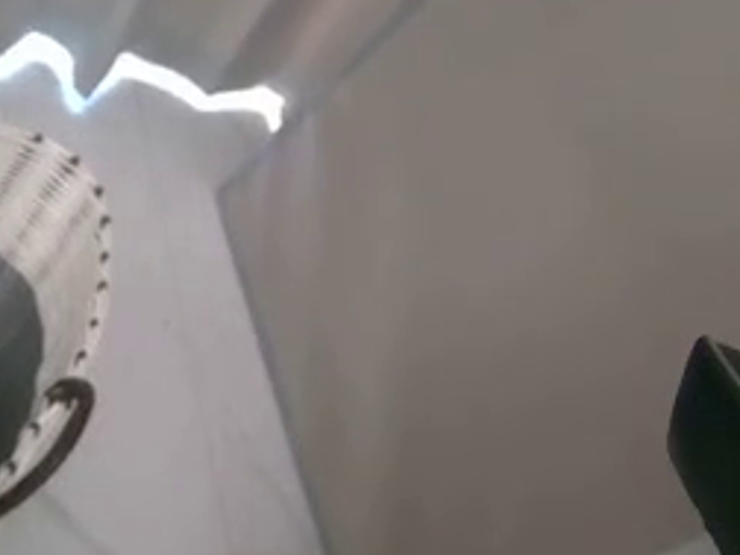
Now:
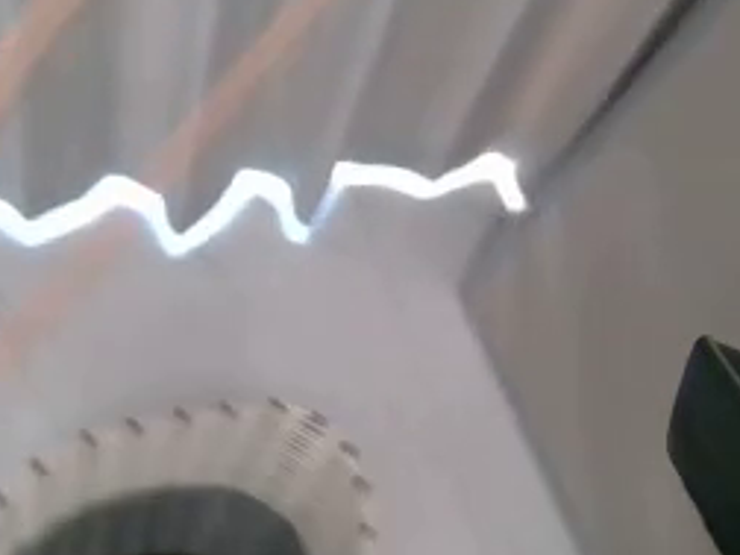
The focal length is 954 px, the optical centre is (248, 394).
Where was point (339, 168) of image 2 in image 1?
[122, 58]
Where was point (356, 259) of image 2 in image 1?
[128, 148]
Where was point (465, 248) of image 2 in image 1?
[228, 162]
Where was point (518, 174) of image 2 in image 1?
[284, 109]
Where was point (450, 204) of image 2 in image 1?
[222, 121]
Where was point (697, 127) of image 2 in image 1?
[437, 52]
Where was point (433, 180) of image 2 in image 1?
[209, 95]
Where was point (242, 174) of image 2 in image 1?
[29, 36]
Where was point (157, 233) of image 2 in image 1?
out of view
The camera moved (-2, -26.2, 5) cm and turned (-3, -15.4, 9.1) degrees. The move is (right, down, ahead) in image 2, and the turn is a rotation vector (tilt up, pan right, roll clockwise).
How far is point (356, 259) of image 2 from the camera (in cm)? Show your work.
Same point in image 1: (128, 148)
Lens distortion: small
Corrected for the turn = (128, 148) rotated by (3, 15.4, -9.1) degrees = (343, 97)
Shift in y = 97 - 259 = -162 px
Pixels from centre = 97 - 394 = -297 px
Depth = (focal length * move down - pixels from centre * move ahead) / shift = (954 * (-26.2) - (-297) * 5) / (-162) = (-24994.8 - (-1485)) / (-162) = -23509.8 / (-162) = 145.1 cm
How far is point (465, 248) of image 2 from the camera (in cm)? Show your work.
Same point in image 1: (228, 162)
Lens distortion: small
Corrected for the turn = (228, 162) rotated by (3, 15.4, -9.1) degrees = (447, 87)
Shift in y = 87 - 248 = -161 px
Pixels from centre = 87 - 394 = -307 px
Depth = (focal length * move down - pixels from centre * move ahead) / shift = (954 * (-26.2) - (-307) * 5) / (-161) = (-24994.8 - (-1535)) / (-161) = -23459.8 / (-161) = 145.7 cm
